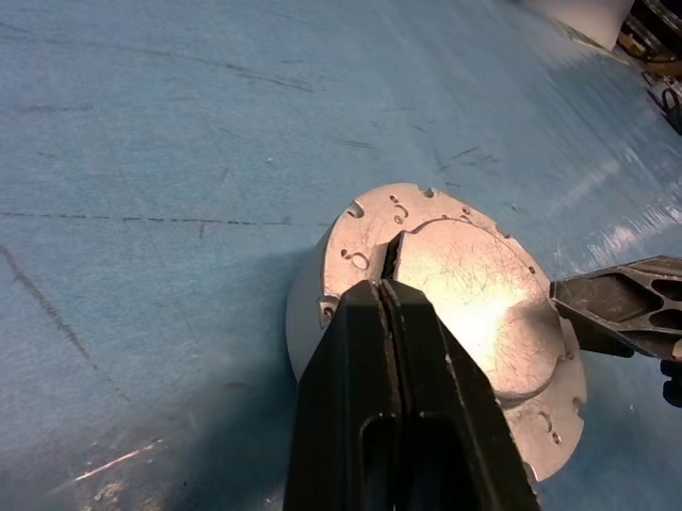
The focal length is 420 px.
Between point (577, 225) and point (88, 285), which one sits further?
point (577, 225)

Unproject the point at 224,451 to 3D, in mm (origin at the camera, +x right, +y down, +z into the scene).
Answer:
(-29, 49, 105)

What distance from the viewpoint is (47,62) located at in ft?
0.466

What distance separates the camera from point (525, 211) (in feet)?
0.880

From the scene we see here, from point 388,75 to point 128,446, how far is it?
255mm

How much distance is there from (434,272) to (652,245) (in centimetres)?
35.2

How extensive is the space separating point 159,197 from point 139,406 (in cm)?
6.6

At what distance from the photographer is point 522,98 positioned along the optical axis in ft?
1.311

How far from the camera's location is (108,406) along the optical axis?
0.097 meters

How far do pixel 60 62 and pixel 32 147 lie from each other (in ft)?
0.141

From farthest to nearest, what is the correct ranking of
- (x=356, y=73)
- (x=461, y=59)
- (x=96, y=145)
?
(x=461, y=59)
(x=356, y=73)
(x=96, y=145)

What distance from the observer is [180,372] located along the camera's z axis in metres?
0.110

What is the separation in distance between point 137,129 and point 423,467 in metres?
0.141

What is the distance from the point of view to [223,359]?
11.7 centimetres

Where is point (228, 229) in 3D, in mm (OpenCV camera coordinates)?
(-38, -9, 142)

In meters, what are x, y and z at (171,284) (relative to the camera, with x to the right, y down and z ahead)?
(-0.049, 0.008, 0.121)

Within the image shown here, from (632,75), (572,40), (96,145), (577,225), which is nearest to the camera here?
(96,145)

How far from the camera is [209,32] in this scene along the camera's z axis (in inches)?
7.86

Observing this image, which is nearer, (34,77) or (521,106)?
(34,77)

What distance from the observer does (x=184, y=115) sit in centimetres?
16.1

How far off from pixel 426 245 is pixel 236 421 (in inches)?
2.79

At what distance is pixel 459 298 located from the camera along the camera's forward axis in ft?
0.382

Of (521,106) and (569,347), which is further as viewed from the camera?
(521,106)
